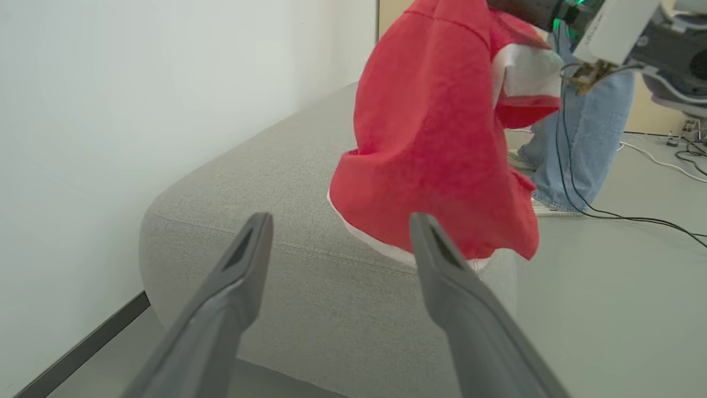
1. Tell me which of the spot at pixel 693,67 and the spot at pixel 230,196 is more distant from the lens.
The spot at pixel 230,196 sits farther back.
2. Tell me which of the spot at pixel 588,27 and the spot at pixel 336,277 is more distant from the lens.
The spot at pixel 336,277 sits farther back.
3. Tell me which of the spot at pixel 489,309 and the spot at pixel 530,89 is more distant from the lens.
The spot at pixel 530,89 sits farther back.
4. distance from the spot at pixel 693,67 to the spot at pixel 489,309?
Roughly 20.3 cm.
5. Need depth of the spot at pixel 531,276 from the camera.
The depth is 85.1 cm.
6. So how far is the spot at pixel 530,89 from the spot at pixel 230,196?
About 42.1 cm, straight-line.
